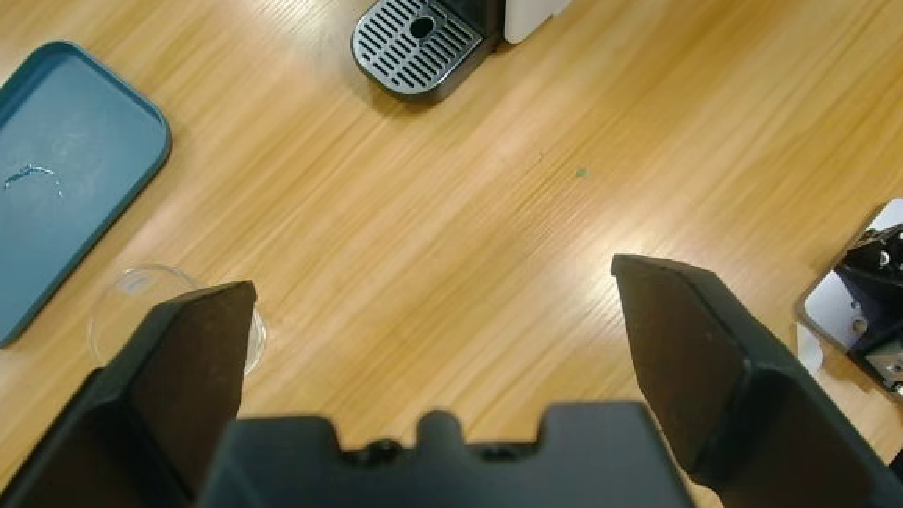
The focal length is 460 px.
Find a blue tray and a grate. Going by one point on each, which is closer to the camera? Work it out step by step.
Blue tray: pixel (63, 147), depth ≈ 38.2 cm
Grate: pixel (411, 41), depth ≈ 34.1 cm
Depths: 34.1 < 38.2
Closer: grate
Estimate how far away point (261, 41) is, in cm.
38.3
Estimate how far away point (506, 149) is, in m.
0.35
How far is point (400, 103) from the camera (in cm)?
36.3
